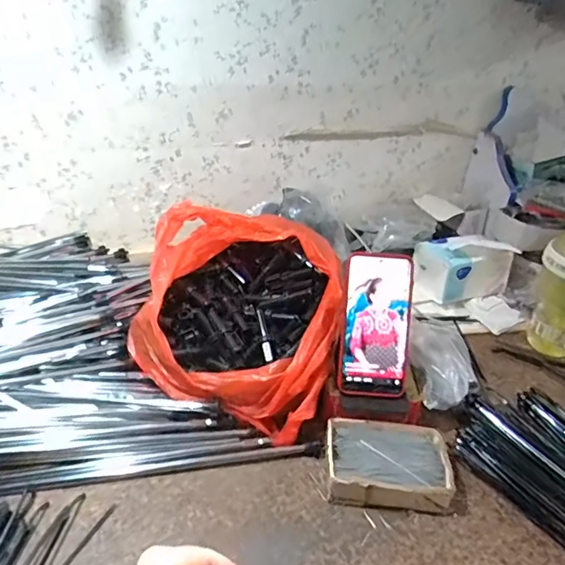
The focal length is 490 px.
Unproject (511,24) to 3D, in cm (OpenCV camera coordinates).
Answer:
(38.9, -43.9, 83.0)

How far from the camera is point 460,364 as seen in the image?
0.63m

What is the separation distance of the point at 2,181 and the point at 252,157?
0.39m

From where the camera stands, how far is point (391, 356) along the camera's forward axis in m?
0.57

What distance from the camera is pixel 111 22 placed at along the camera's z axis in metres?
0.67

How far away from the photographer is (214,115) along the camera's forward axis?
2.548 feet

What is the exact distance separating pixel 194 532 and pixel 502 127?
2.845 feet

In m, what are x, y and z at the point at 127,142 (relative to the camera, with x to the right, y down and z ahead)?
(-0.242, -0.219, 0.764)

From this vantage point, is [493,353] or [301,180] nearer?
[493,353]

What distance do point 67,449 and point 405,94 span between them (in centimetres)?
77.1

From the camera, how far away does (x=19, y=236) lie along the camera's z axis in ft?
2.57

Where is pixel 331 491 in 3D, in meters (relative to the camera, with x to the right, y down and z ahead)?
(0.051, 0.217, 0.505)

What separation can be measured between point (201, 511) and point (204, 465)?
5.6cm

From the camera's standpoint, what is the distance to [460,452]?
570mm

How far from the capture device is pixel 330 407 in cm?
58.8

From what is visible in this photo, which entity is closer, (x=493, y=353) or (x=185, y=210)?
(x=185, y=210)

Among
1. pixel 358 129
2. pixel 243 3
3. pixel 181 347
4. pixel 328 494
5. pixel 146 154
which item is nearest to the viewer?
pixel 328 494

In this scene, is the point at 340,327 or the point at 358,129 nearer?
the point at 340,327

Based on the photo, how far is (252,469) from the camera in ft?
1.78

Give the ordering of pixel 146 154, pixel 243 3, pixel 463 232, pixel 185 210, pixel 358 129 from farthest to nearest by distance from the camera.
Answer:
pixel 463 232 → pixel 358 129 → pixel 146 154 → pixel 243 3 → pixel 185 210

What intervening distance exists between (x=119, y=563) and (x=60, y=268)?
1.436 ft

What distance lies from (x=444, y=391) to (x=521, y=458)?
109mm

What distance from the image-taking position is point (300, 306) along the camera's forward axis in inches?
24.06
